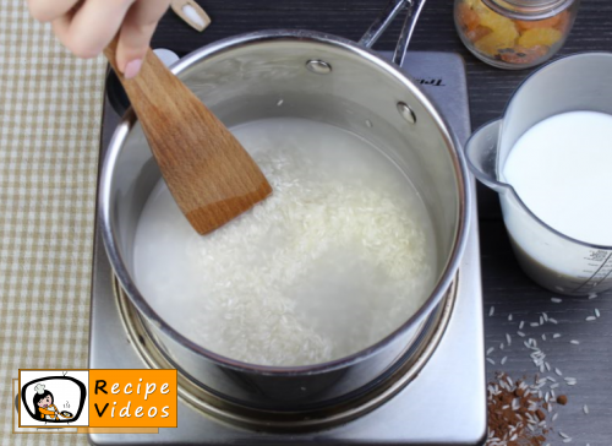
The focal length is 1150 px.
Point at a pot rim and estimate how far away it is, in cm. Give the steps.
Position in the image: (304, 368)
Edges: (102, 235), (465, 169)
Size in the image = √((465 - 102)² + (235 - 169)²) = 369 px
Real size ≈ 19.6 cm
Distance from the camera = focal length · real size / size in the image = 1150 · 19.6 / 369 = 61.1 cm
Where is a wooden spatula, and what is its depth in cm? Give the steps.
Position in the image: (192, 147)
Edges: (114, 42), (239, 213)
Size in the image = √((239 - 114)² + (213 - 42)²) = 212 px
Real size ≈ 12.3 cm
Distance from the camera = focal length · real size / size in the image = 1150 · 12.3 / 212 = 66.7 cm
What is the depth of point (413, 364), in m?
0.676
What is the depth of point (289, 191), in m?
0.710
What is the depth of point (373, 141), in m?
0.733
